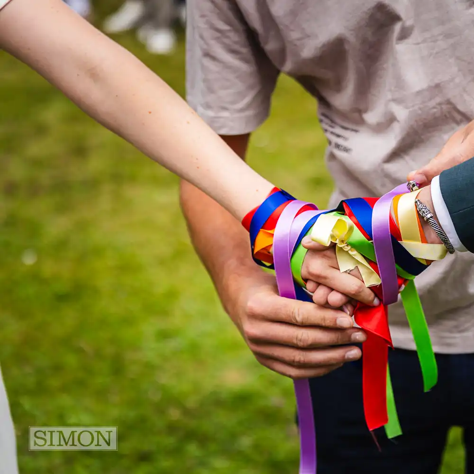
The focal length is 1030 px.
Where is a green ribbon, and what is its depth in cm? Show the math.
Location: (413, 323)
Edge pixels: (334, 212), (426, 391)
Size in the image = √((426 - 334)² + (391 - 212)²) = 201 px
Physical size ≈ 23.2 cm
Depth = focal length × physical size / size in the image = 1030 × 23.2 / 201 = 118.9 cm
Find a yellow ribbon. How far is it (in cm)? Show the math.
Location: (342, 248)
Edge pixels: (319, 216), (375, 285)
Size in the image = √((375 - 319)² + (285 - 216)²) = 89 px
Physical size ≈ 9.9 cm
Depth = focal length × physical size / size in the image = 1030 × 9.9 / 89 = 114.6 cm
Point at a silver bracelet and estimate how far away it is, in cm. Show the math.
Location: (433, 224)
Edge pixels: (415, 199), (453, 252)
Size in the image = √((453 - 415)² + (252 - 199)²) = 65 px
Physical size ≈ 6.9 cm
Depth = focal length × physical size / size in the image = 1030 × 6.9 / 65 = 109.3 cm
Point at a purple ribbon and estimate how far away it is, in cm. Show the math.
Location: (386, 244)
Edge pixels: (385, 195), (387, 304)
Size in the image = √((387 - 385)² + (304 - 195)²) = 109 px
Physical size ≈ 12.1 cm
Depth = focal length × physical size / size in the image = 1030 × 12.1 / 109 = 114.3 cm
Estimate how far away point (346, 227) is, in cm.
114.2
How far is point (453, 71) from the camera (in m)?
1.164
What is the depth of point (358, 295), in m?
1.156
